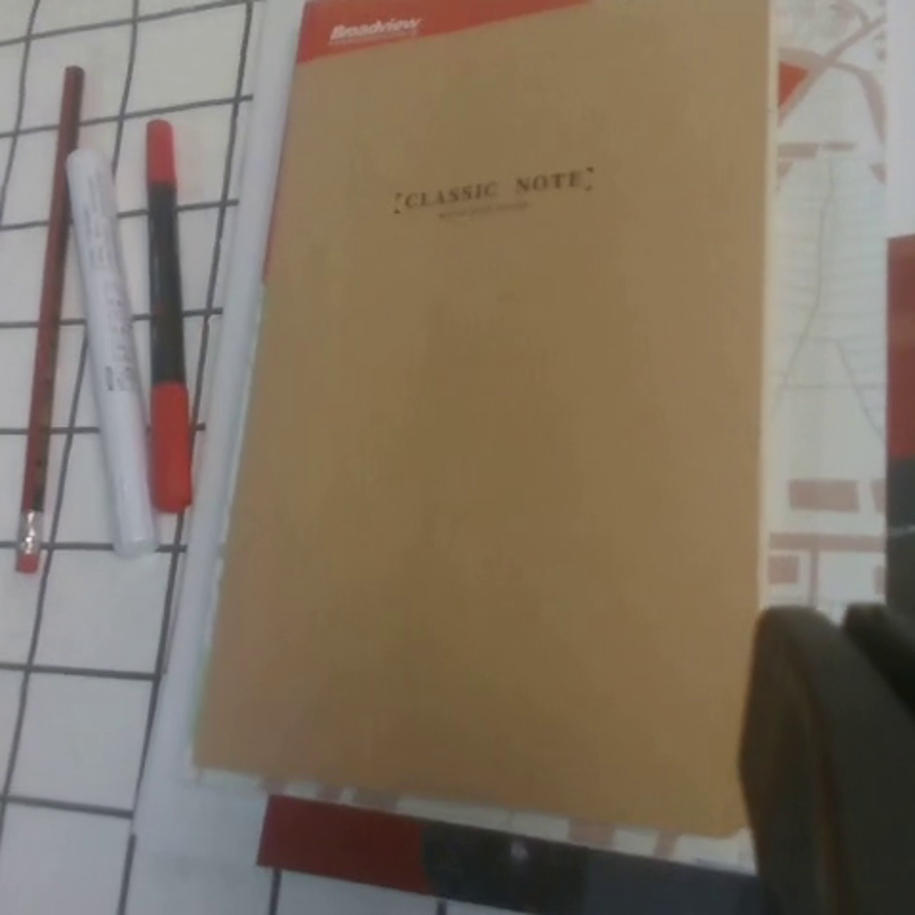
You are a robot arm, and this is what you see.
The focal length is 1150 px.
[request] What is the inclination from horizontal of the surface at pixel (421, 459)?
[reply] 1°.
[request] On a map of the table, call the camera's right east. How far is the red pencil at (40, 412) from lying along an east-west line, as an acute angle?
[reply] 90°.
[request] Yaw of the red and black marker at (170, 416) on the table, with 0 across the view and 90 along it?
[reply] 84°.
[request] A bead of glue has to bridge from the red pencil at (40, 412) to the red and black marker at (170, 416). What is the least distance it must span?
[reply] 3.4cm.
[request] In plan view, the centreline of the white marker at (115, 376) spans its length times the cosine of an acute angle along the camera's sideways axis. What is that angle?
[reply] 77°.
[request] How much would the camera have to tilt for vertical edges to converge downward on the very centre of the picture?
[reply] 27°.
